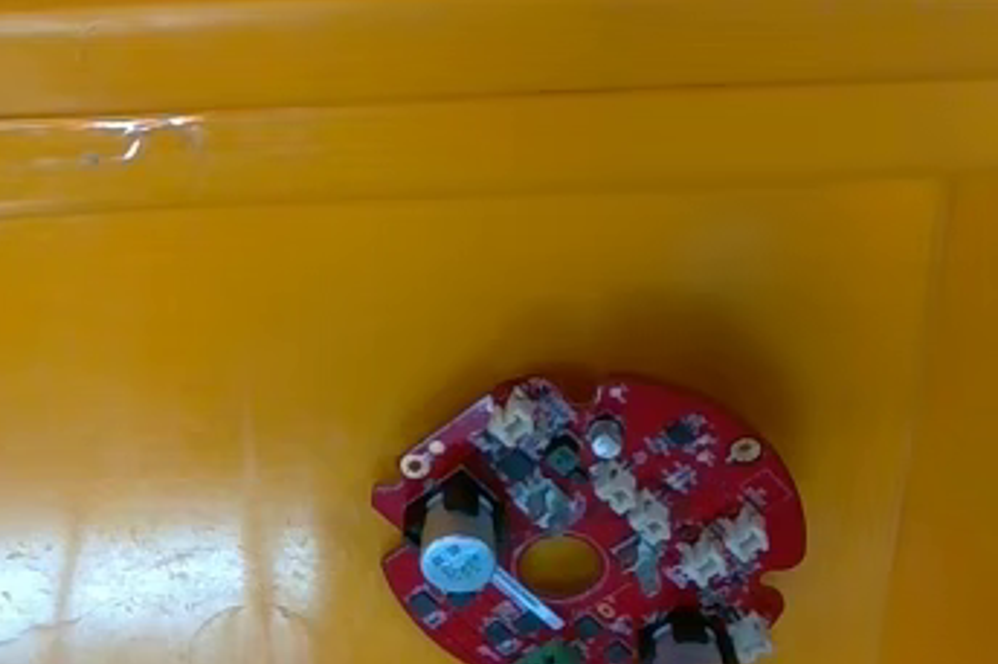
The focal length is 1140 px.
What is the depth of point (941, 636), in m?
0.247
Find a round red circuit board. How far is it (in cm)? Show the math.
Position in the image: (660, 500)
Endpoints: (407, 537), (805, 537)
Apparent size = 805 - 407 = 398 px
Actual size ≈ 8.6 cm
Depth = focal length × actual size / apparent size = 1140 × 8.6 / 398 = 24.6 cm
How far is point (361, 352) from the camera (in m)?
0.242
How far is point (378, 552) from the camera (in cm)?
25.9
